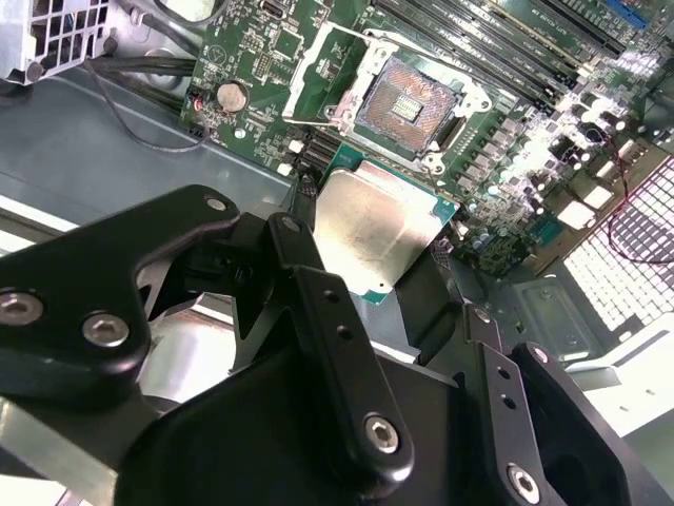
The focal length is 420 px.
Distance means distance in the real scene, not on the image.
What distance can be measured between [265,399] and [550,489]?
51 millimetres

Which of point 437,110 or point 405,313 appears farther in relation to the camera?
point 437,110

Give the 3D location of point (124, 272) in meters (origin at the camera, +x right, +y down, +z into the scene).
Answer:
(-0.038, 0.004, 0.074)

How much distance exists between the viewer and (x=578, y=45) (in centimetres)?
26.9

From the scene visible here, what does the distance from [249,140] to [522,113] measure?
201 mm

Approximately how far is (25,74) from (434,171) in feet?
0.87

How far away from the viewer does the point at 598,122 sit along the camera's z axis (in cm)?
29.7

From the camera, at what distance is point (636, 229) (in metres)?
0.28

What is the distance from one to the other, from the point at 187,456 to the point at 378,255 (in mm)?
107

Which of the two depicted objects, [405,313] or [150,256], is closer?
[150,256]

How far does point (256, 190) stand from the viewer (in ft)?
0.99

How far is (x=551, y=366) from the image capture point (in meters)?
0.11

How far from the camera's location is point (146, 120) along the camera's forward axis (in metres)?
0.30

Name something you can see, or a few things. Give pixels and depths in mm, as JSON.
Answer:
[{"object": "round coin battery", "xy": [230, 97], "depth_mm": 291}, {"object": "cpu cover", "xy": [317, 74], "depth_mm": 286}]

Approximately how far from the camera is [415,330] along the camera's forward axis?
0.14 metres

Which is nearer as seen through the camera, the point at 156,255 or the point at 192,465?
the point at 192,465

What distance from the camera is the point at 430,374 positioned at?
3.74 inches

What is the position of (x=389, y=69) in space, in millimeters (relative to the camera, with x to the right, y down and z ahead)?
(36, -120, 277)
